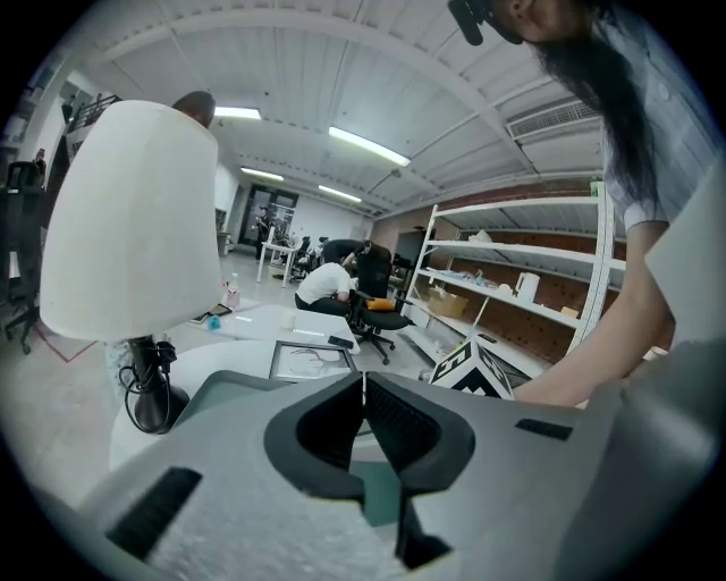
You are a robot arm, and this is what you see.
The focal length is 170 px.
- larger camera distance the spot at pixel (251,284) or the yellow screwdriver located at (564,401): not in view
- straight-line distance the spot at pixel (376,229) to the tray located at (227,390): 5.99 m
